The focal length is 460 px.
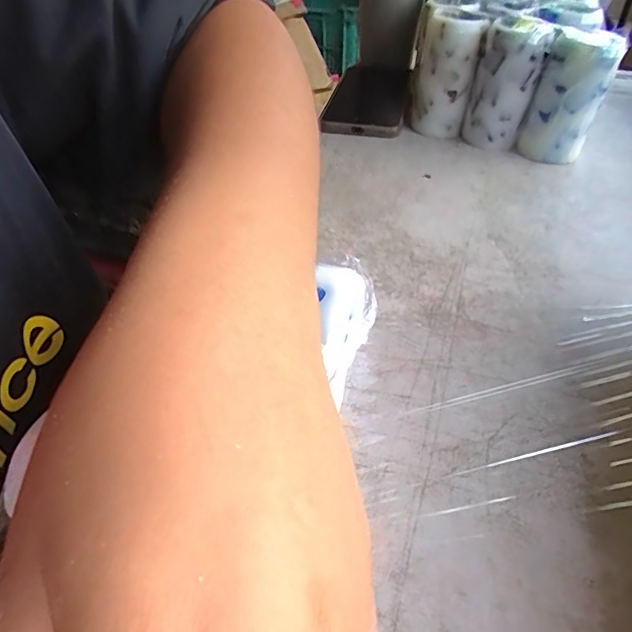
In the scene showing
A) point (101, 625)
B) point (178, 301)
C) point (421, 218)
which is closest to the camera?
point (101, 625)

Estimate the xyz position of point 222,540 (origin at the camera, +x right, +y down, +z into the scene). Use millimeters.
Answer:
(-15, 36, 75)

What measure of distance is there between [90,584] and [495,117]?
435mm

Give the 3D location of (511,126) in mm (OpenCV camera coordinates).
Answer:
(170, -165, 403)

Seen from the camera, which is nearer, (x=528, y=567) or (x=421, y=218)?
(x=528, y=567)

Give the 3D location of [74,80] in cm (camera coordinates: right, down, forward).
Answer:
(-10.0, -9.8, 19.2)

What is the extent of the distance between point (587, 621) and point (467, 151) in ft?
1.179

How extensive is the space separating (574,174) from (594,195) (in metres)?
0.050

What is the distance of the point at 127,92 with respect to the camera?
0.204 metres

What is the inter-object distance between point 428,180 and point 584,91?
0.491 feet

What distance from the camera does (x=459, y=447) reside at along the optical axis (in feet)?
0.691

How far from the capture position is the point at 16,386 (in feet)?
0.635

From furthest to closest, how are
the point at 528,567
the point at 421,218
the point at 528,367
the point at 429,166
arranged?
the point at 429,166, the point at 421,218, the point at 528,367, the point at 528,567

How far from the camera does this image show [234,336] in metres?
0.097

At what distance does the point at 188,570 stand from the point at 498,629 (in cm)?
14.1

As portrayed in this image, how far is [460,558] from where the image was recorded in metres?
0.177

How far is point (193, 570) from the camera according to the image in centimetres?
7.1

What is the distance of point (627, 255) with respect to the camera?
0.316 meters

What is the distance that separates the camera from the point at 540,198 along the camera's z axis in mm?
361

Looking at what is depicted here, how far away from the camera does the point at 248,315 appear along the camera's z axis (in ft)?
0.331

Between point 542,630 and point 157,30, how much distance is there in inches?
10.72

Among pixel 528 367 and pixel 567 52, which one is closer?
pixel 528 367

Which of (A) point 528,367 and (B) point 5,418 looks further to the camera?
(A) point 528,367
